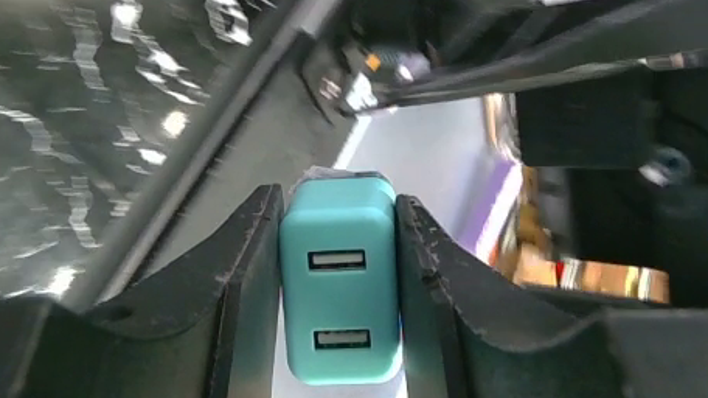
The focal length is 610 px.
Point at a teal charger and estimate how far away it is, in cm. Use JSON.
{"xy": [337, 226], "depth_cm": 11.8}
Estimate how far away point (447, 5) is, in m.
0.45
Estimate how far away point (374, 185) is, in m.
0.13
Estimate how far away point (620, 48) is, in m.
0.17
